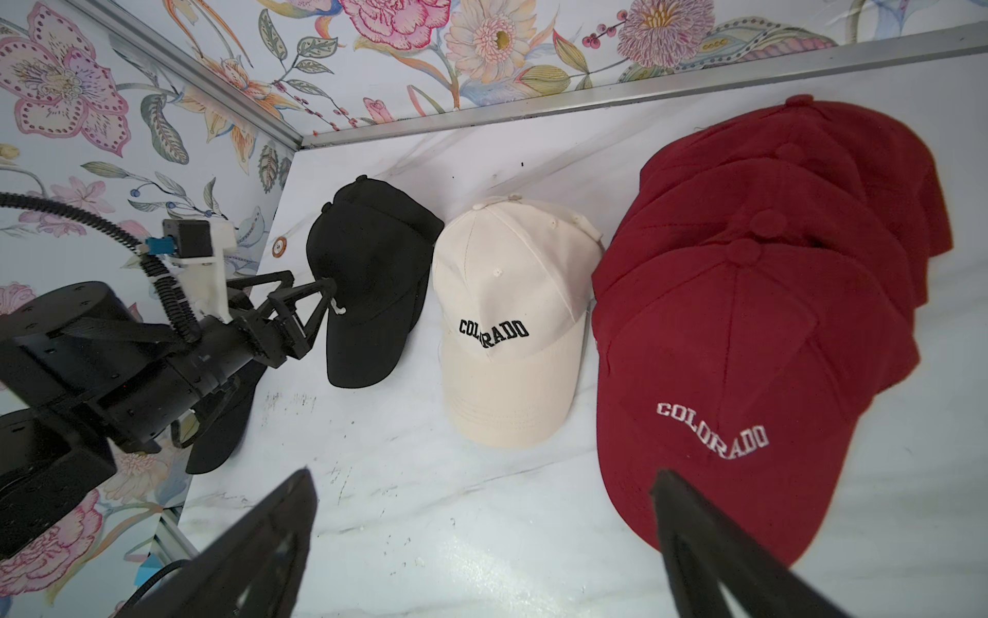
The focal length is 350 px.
What's the minimum gripper opening that fits around the black cap @ (375, 233), in mm?
Answer:
155
How long is the black cap @ (375, 233) physically, in mm?
Answer:
264
